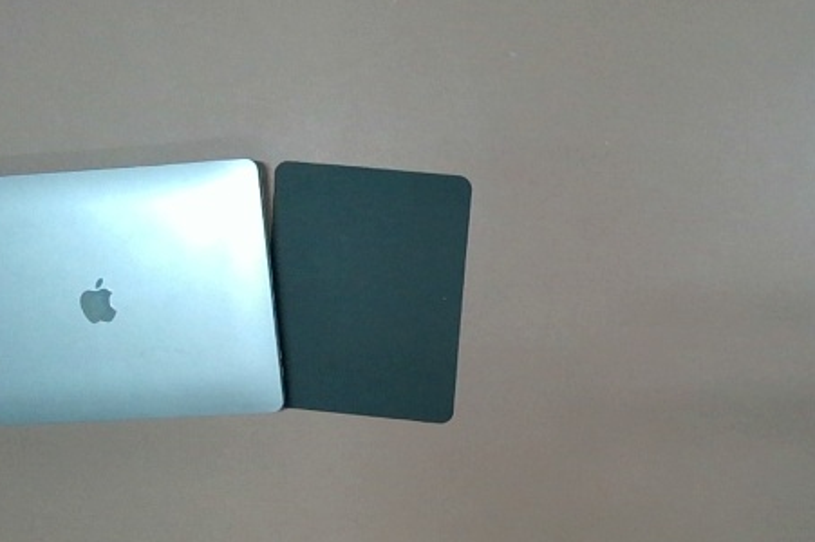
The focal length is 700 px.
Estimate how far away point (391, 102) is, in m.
0.567
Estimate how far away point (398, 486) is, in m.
0.612
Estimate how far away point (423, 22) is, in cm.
55.8
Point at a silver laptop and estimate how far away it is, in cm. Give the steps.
Position in the image: (93, 297)
Opposite edges: (92, 170), (109, 418)
Apparent size = sqrt((109 - 92)^2 + (418 - 170)^2) = 249 px
Physical size: about 21.2 cm
Distance = focal length * physical size / apparent size = 700 * 21.2 / 249 = 59.6 cm
